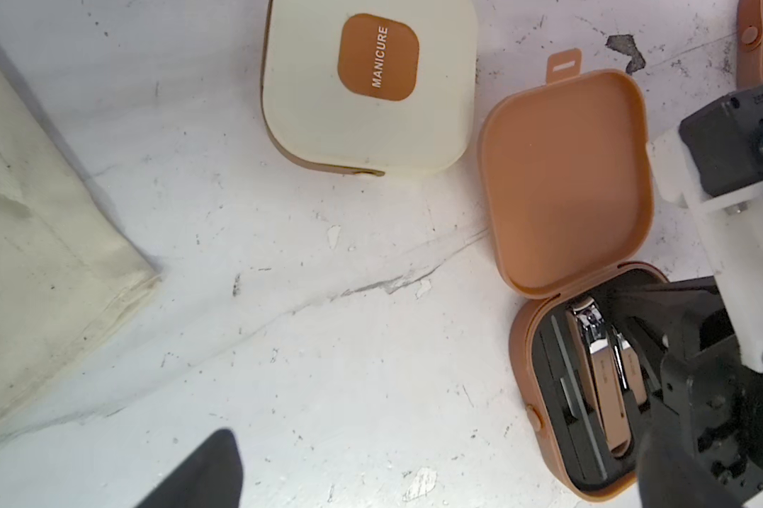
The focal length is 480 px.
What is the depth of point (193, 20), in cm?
24.4
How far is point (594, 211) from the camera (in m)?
0.277
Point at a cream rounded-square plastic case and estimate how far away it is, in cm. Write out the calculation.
Pixel: (369, 47)
Edge pixels: (265, 51), (475, 69)
Apparent size = sqrt((475 - 265)^2 + (69 - 51)^2) = 211 px
Physical size ≈ 10.6 cm
Distance from the camera = focal length * physical size / apparent size = 480 * 10.6 / 211 = 24.1 cm
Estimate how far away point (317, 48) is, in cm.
23.4
